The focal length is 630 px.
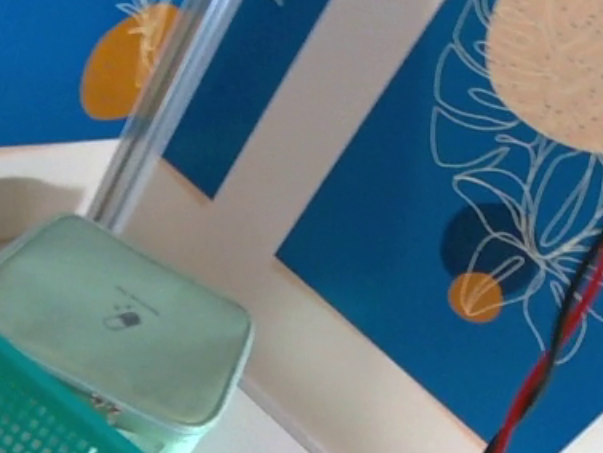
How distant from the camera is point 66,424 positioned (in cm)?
50.5

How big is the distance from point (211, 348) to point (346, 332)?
19.1 cm

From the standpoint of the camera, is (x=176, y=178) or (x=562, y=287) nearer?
(x=562, y=287)

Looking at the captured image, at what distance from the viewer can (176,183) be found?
0.866 meters

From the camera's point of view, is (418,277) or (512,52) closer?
(512,52)

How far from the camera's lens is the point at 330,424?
820 mm

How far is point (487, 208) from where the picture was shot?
0.683 metres

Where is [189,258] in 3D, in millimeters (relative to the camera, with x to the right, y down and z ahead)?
(-152, 45, 878)

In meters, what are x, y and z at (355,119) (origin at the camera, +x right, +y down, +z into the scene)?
(0.064, -0.124, 0.736)

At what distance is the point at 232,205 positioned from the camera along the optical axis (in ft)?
2.731

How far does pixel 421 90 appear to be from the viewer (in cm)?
69.6

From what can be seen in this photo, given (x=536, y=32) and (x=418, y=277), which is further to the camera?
(x=418, y=277)

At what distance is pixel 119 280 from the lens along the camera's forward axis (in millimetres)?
681

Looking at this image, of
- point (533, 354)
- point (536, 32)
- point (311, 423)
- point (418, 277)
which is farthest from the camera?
point (311, 423)

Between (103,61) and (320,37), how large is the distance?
24.5cm

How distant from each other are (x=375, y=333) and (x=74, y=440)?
38.0cm

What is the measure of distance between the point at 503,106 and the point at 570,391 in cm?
32.3

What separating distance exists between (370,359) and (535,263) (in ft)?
0.782

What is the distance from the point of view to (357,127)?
2.419ft

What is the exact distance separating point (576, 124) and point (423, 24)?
196 millimetres

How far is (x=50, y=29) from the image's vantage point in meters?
0.644

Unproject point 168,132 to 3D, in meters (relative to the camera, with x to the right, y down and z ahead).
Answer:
(-0.172, -0.123, 0.852)

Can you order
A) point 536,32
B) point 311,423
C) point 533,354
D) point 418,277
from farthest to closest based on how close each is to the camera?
point 311,423, point 418,277, point 533,354, point 536,32
